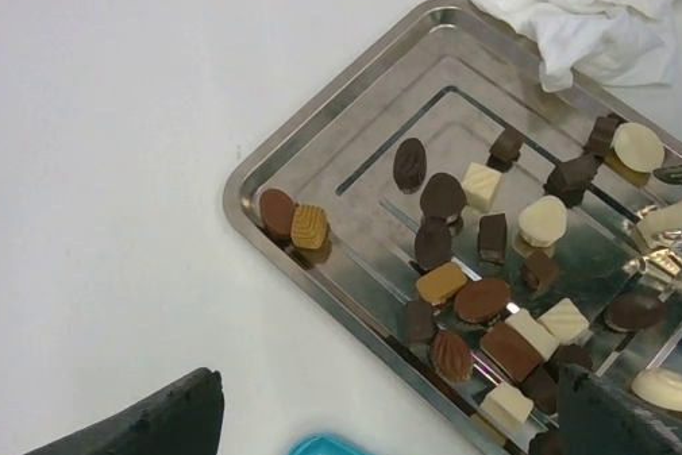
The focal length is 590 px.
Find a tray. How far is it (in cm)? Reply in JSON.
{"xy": [439, 85], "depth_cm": 44.5}
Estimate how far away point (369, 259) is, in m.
0.405
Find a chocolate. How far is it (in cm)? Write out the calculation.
Pixel: (412, 150)
Opposite edges: (409, 138), (409, 193)
Apparent span = 193 − 138 = 55 px
Actual span ≈ 3.9 cm
Distance = focal length × actual span / apparent span = 590 × 3.9 / 55 = 41.8 cm
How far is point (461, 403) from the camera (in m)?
0.366
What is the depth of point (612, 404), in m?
0.112
